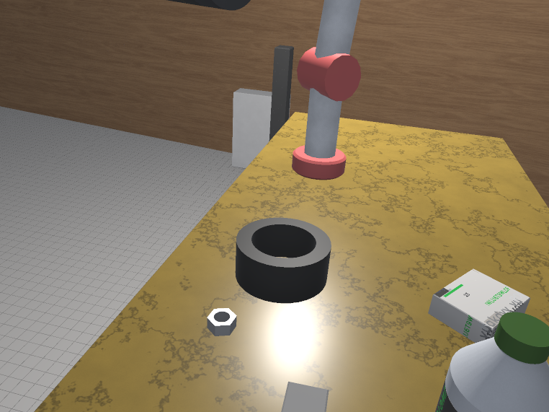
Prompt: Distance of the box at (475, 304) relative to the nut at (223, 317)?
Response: 265mm

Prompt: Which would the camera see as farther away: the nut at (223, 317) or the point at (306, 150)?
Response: the point at (306, 150)

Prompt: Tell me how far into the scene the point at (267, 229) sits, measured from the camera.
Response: 562mm

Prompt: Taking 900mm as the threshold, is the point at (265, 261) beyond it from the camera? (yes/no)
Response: no

